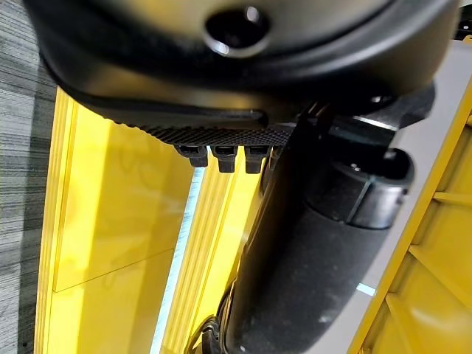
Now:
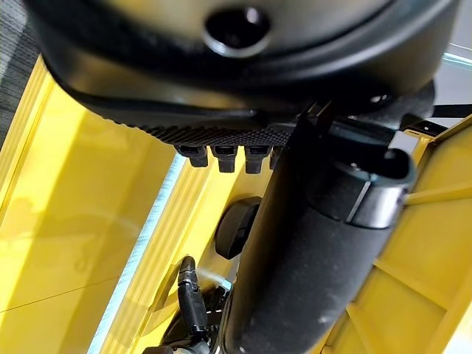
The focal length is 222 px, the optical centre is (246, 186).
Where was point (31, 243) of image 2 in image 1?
[94, 220]
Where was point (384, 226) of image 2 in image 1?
on the gripper
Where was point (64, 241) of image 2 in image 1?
[121, 218]
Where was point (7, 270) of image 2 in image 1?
[78, 246]
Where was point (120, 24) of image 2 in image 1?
on the gripper
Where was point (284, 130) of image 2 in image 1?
on the gripper
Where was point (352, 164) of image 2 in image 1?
on the gripper
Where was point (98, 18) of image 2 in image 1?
on the gripper
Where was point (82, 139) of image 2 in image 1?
hidden
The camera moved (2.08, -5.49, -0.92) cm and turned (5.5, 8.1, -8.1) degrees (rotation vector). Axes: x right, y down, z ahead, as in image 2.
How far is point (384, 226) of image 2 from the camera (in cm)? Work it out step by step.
Same point in image 1: it moves with the camera, so can't triangulate
Depth by eye ≈ 6.5 cm
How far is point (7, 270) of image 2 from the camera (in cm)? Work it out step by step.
Same point in image 1: (78, 246)
Lens distortion: too large to triangulate
Depth by eye ≈ 51.6 cm
